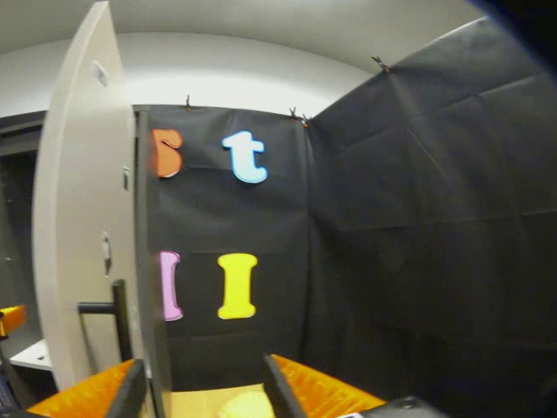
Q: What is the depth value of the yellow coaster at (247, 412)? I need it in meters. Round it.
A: approximately 0.47 m
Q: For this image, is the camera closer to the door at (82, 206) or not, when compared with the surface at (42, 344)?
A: yep
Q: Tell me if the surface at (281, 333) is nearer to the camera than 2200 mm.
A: yep
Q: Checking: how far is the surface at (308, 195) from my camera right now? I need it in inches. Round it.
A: approximately 45 in
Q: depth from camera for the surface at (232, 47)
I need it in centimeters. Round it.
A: approximately 134 cm
